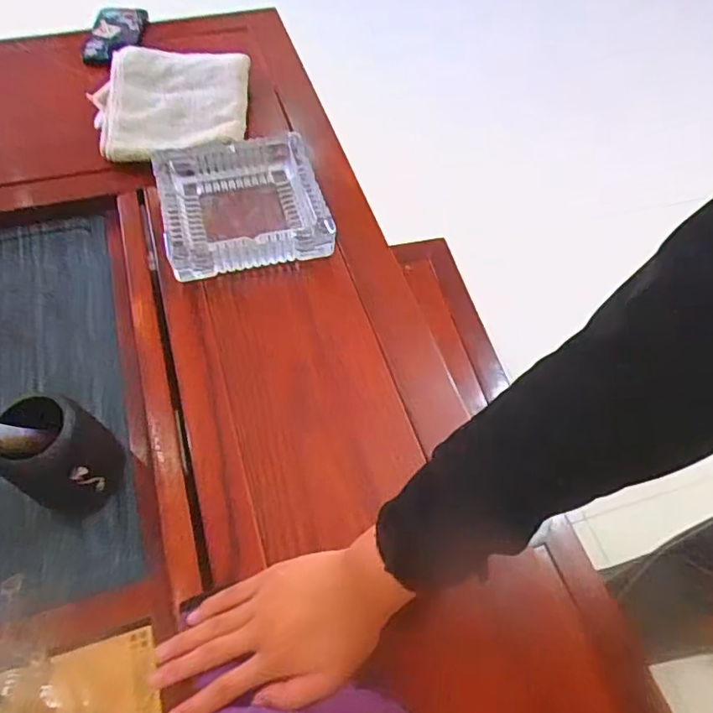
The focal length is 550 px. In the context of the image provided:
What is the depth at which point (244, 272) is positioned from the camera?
0.601m

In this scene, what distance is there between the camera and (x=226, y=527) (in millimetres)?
459

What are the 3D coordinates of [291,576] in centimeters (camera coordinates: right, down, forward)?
(-4.7, 16.0, 40.1)

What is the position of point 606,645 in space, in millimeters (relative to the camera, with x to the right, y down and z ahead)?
(190, 220, 419)

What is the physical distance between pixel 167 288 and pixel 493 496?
1.381 feet

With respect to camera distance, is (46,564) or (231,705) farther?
(46,564)

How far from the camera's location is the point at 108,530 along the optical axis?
47.0 cm

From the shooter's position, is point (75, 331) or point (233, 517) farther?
point (75, 331)

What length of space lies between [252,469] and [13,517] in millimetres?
210

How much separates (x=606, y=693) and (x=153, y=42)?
3.462 ft

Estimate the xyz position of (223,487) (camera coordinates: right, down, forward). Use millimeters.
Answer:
(-116, 114, 479)

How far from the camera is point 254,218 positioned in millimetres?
657

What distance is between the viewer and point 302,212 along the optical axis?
2.097 feet

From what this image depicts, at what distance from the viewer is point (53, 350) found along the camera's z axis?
591 millimetres

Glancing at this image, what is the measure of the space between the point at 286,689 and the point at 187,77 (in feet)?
2.434

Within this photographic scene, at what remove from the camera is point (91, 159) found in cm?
74.6

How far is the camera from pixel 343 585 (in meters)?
0.384

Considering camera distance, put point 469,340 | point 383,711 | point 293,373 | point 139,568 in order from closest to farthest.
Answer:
point 383,711 → point 139,568 → point 293,373 → point 469,340

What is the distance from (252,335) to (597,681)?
16.75 inches

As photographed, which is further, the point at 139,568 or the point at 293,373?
the point at 293,373

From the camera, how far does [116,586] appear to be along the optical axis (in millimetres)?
450

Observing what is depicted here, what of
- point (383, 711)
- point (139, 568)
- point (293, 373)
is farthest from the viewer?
point (293, 373)

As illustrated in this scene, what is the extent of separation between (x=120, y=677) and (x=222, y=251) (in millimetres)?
395
